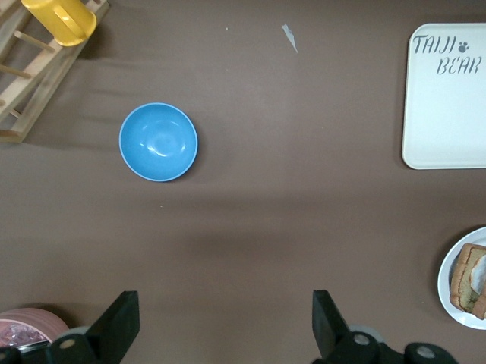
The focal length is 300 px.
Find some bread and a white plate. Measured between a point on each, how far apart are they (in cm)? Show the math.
Bread: at (468, 271), depth ≈ 56.5 cm
White plate: at (444, 125), depth ≈ 56.0 cm
Offset in the image plane ≈ 28.6 cm
Depth offset = 56.5 − 56.0 = 0.5 cm
Total distance = √(offset in the image plane² + depth offset²) = √(28.6² + 0.5²) = 28.6 cm
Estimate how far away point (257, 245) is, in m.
0.586
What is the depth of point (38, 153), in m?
0.551
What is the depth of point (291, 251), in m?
0.590
